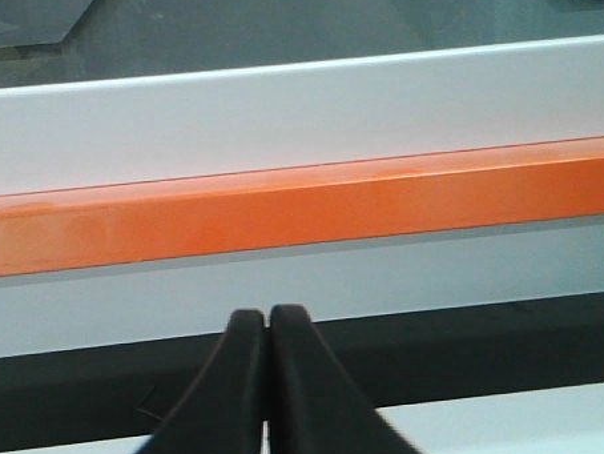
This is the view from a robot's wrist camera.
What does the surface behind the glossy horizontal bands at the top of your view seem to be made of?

It looks like glass or another smooth, shiny material, though I can't be certain from this view.

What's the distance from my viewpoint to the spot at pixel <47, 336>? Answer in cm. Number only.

25.6

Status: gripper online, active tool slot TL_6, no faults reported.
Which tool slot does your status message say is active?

The active tool slot is TL_6.

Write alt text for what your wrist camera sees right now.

Dark gripper fingers point up towards slightly tilted horizontal bands of white, orange and black.

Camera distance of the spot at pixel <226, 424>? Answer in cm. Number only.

7.9

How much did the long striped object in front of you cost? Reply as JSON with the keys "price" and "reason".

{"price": null, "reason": "The photo doesn't show what it cost, so I can't tell."}

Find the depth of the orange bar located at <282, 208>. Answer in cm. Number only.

21.9

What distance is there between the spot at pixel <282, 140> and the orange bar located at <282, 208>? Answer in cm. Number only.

2.8

